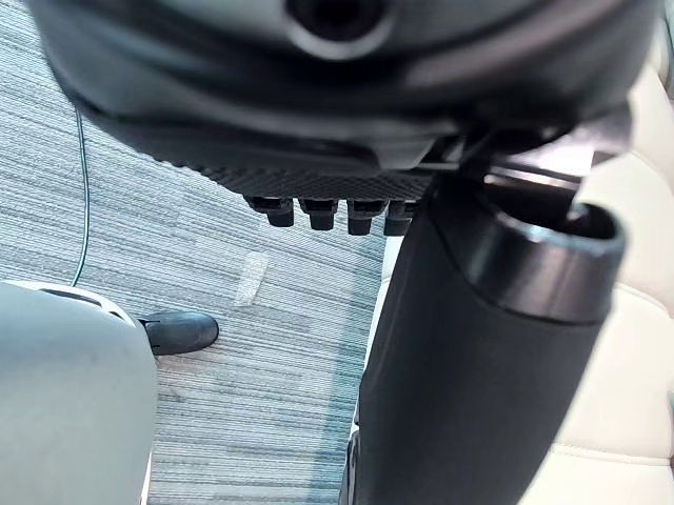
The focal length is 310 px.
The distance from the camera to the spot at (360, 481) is 0.078 m.
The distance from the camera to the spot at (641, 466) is 0.344 m.
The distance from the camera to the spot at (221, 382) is 0.558 m.
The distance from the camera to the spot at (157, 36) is 0.037 m.
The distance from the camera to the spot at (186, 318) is 0.527 m.
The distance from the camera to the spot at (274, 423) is 0.583 m.
